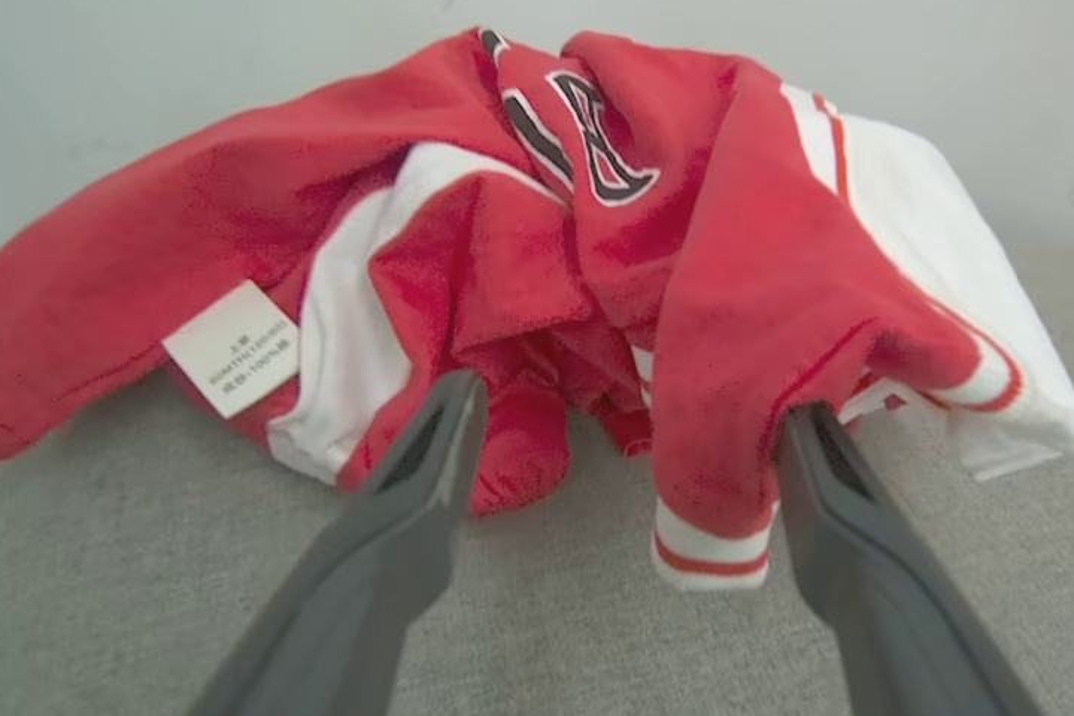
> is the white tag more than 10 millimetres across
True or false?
True.
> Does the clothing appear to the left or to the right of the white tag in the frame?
Right.
